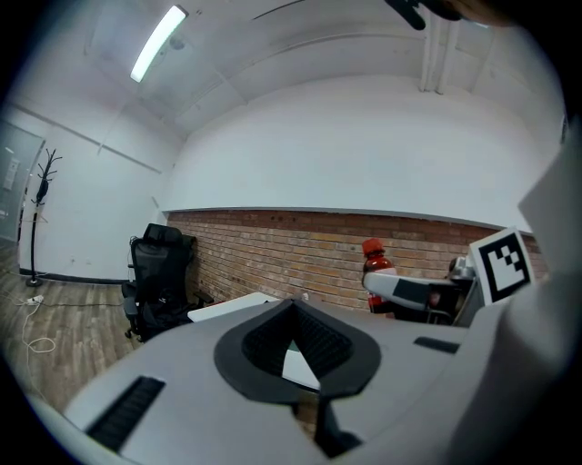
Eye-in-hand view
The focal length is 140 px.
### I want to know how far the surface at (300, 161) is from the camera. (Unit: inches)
Approximately 38.2 in.

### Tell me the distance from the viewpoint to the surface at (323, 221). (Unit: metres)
0.975 m, roughly.

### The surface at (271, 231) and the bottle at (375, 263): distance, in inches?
Straight line: 39.5 in.

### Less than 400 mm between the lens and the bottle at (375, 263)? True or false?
true

